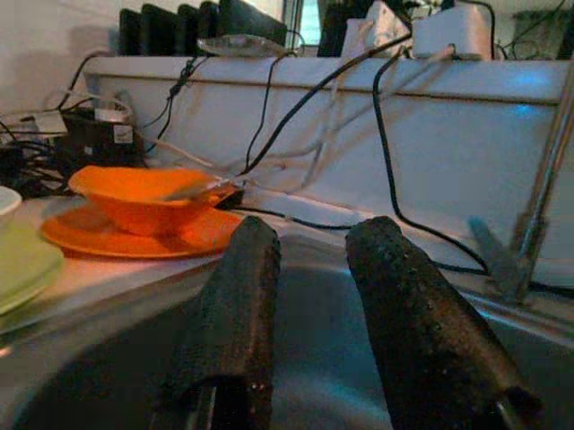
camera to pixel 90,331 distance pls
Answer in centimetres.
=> 25.1 cm
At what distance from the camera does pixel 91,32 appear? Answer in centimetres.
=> 79.1 cm
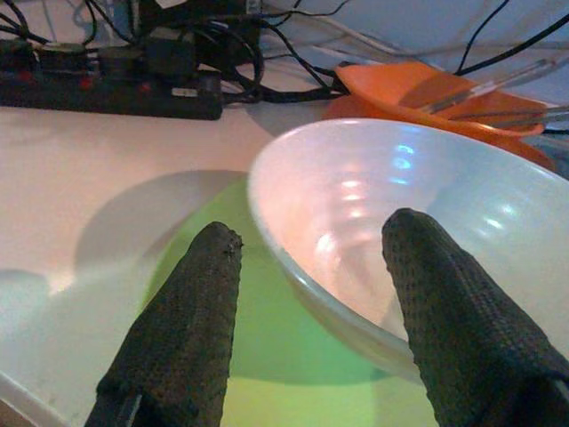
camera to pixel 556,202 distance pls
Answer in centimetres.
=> 16.6 cm
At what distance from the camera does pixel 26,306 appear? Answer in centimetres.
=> 17.2 cm
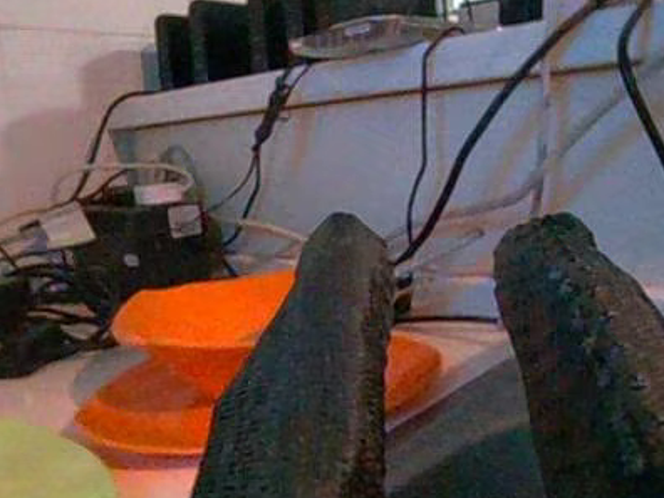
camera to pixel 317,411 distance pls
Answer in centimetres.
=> 6.3 cm
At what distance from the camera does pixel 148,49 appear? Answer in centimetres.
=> 93.5 cm
